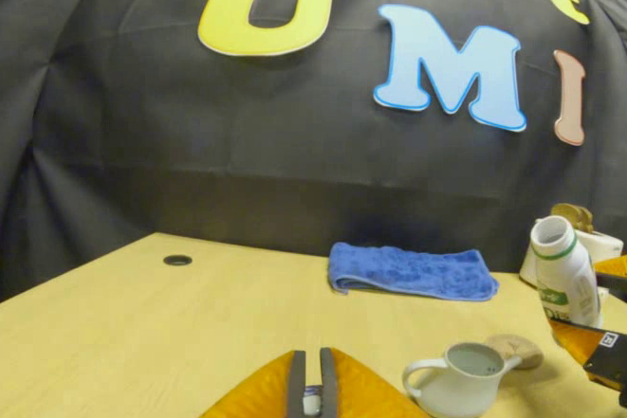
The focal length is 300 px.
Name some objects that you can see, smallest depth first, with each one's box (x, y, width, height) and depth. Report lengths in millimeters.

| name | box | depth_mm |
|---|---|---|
| blue towel | [328, 243, 171, 57] | 540 |
| blue letter | [374, 5, 152, 127] | 541 |

